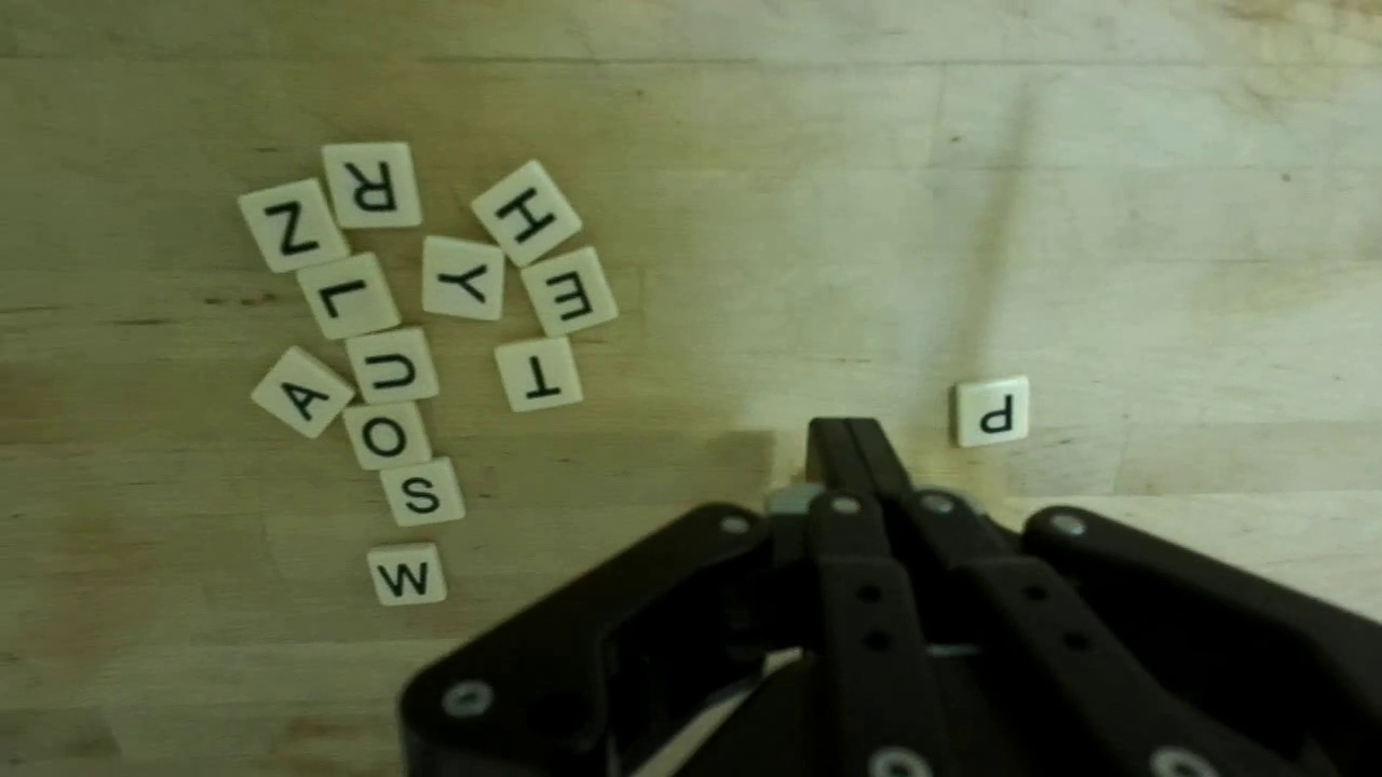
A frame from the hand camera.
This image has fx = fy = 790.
Give the depth of the white tile at pixel (x=371, y=179) relative to the camera. Tell me briefly.
Answer: Roughly 17.8 cm.
What width must the gripper clear to close on the white tile at pixel (x=371, y=179)? Tell me briefly.
Answer: Maybe 1.9 cm.
